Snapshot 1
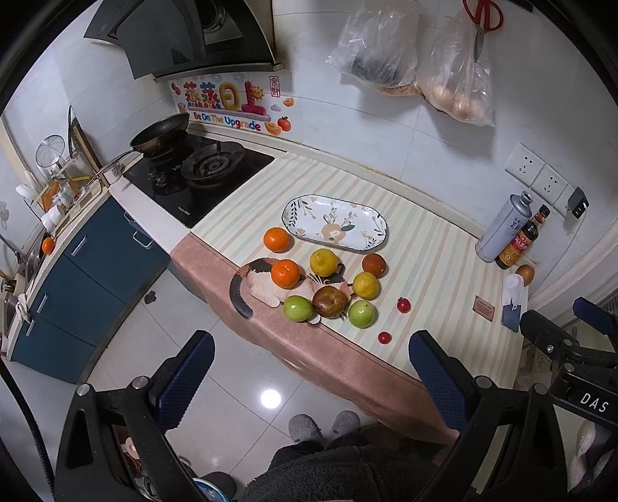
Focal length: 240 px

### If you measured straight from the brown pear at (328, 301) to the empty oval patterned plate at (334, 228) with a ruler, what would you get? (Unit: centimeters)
22.7

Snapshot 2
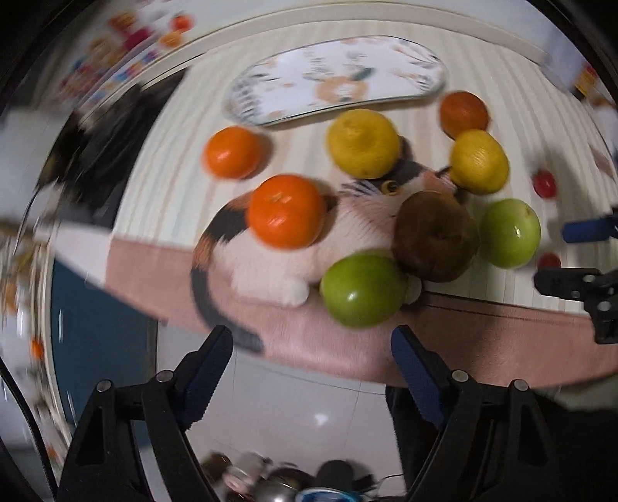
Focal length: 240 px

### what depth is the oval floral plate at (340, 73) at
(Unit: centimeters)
22.3

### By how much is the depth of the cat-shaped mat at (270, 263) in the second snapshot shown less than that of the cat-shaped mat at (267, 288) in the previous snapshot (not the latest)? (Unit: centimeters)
32.2

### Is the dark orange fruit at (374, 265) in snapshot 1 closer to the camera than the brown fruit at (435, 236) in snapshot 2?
no

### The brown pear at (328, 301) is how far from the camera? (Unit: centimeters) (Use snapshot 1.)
45.4

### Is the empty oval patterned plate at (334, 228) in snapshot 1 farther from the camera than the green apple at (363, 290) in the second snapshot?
yes

